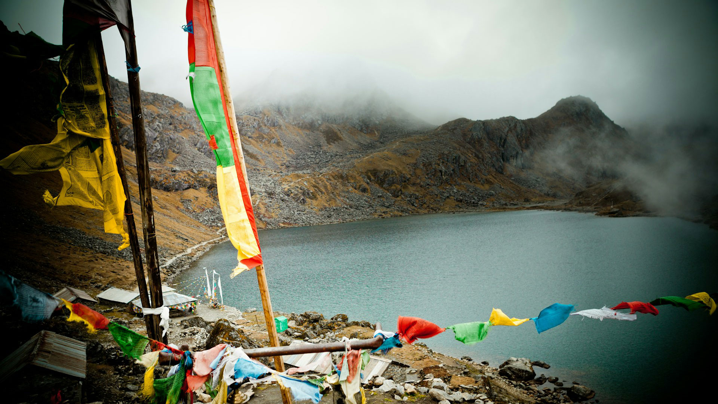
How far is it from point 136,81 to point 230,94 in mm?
2683

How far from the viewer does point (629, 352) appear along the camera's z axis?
18.4 metres

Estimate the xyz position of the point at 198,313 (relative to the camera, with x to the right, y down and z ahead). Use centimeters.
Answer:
(-1296, 896, 2547)

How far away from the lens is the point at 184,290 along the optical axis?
33844 millimetres

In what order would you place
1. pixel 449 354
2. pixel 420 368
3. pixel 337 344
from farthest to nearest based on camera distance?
1. pixel 449 354
2. pixel 420 368
3. pixel 337 344

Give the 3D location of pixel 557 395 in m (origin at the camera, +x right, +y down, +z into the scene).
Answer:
(8.78, 8.57, 13.98)

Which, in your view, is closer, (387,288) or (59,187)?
(387,288)

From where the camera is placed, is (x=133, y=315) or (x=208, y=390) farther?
(x=133, y=315)

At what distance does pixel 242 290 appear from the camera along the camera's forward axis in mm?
36031

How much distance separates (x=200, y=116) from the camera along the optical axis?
17.4ft

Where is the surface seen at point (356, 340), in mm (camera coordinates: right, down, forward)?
(-34, 2302, 5242)

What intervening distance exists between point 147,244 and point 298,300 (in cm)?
2683

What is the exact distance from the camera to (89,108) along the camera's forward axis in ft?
18.9

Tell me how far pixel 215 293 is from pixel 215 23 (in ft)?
111

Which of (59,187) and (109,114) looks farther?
(59,187)

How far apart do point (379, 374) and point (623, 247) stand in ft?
163

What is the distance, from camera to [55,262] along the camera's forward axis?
1016 inches

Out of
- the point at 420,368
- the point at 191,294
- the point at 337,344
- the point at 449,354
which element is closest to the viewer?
the point at 337,344

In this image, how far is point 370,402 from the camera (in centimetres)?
1066

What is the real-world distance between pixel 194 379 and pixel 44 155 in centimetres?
449

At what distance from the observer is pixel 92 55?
19.0 feet

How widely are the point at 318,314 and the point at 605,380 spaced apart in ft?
59.8

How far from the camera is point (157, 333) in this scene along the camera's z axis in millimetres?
7105
